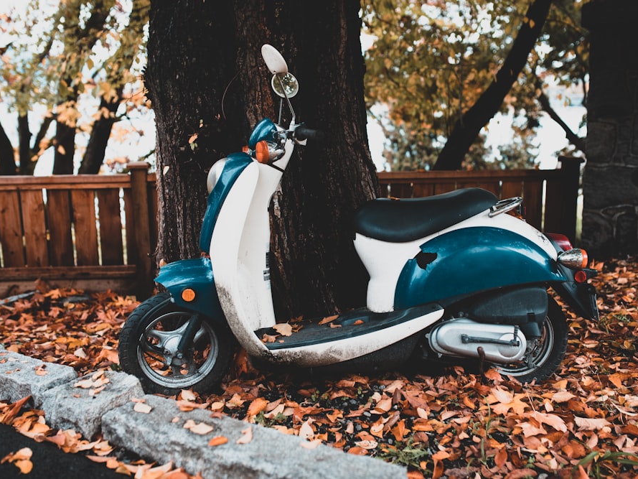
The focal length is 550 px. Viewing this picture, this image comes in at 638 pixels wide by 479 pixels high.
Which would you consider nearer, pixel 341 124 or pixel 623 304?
pixel 341 124

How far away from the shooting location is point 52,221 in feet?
16.6

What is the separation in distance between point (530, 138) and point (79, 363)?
9884 mm

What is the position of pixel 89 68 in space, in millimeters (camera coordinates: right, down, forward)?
(-2561, -1906, 6196)

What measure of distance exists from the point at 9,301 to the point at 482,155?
901 cm

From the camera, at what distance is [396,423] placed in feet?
7.95

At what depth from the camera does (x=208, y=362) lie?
8.90ft

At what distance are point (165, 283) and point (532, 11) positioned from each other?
5.41 metres

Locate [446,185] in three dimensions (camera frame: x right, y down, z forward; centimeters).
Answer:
(122, -52, 525)

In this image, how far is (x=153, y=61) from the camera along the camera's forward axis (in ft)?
10.4

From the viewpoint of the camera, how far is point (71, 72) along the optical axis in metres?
7.12

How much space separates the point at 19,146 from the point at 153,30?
820 centimetres

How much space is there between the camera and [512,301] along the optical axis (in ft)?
8.73

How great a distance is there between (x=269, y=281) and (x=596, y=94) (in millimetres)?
3938

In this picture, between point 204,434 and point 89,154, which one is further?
point 89,154

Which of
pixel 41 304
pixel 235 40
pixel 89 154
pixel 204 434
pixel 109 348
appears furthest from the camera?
pixel 89 154

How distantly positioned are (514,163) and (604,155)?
5687 mm

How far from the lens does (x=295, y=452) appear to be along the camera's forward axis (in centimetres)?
190

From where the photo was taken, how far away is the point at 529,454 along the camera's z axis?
7.07 ft

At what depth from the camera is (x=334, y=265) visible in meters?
3.17

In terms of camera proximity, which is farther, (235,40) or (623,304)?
(623,304)

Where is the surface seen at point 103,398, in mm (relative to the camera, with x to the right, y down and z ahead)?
(-919, 677, 2369)

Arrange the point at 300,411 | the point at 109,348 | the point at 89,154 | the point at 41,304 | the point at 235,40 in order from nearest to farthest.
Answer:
the point at 300,411
the point at 235,40
the point at 109,348
the point at 41,304
the point at 89,154
